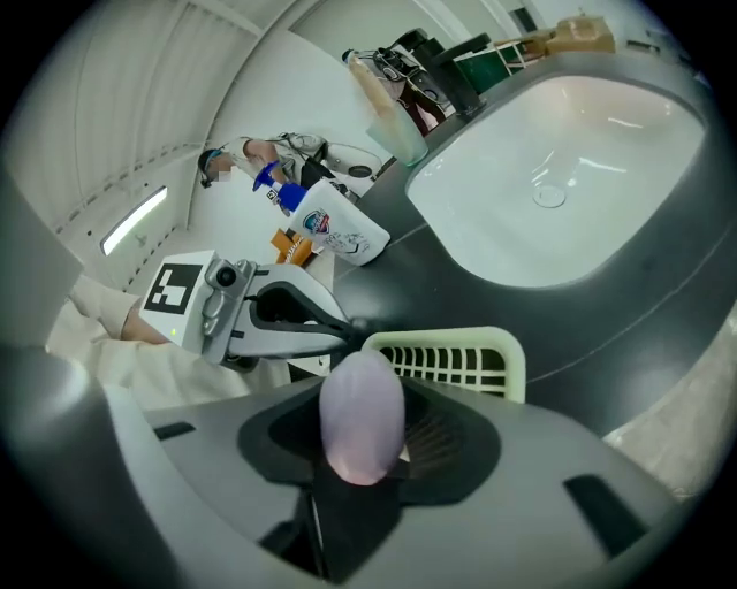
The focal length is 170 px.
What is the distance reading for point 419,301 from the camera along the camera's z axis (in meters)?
0.15

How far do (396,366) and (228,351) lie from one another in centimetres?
13.9

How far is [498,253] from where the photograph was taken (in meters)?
0.12

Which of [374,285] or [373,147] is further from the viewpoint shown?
[373,147]

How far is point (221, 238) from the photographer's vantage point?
117.73 inches

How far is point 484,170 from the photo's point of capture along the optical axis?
0.561 feet

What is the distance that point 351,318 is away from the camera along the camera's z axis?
21.4 centimetres

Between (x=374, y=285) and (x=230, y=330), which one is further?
(x=374, y=285)

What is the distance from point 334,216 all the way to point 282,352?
14.1cm

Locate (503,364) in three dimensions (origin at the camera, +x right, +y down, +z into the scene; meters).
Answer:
(0.072, 0.040, 0.076)

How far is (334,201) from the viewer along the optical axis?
0.549 ft

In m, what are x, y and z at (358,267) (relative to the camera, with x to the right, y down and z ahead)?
(-0.016, -0.034, 0.248)

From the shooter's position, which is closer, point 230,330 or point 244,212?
point 230,330

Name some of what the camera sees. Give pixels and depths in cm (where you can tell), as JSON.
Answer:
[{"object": "pale lilac oval soap bar", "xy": [359, 408]}, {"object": "cream slotted plastic soap dish", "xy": [443, 339], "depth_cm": 10.3}]

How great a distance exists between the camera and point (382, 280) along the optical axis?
0.20 m

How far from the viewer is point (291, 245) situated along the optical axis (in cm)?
291.0

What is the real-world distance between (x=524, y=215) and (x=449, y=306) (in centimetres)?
10.9

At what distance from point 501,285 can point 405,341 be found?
0.08m
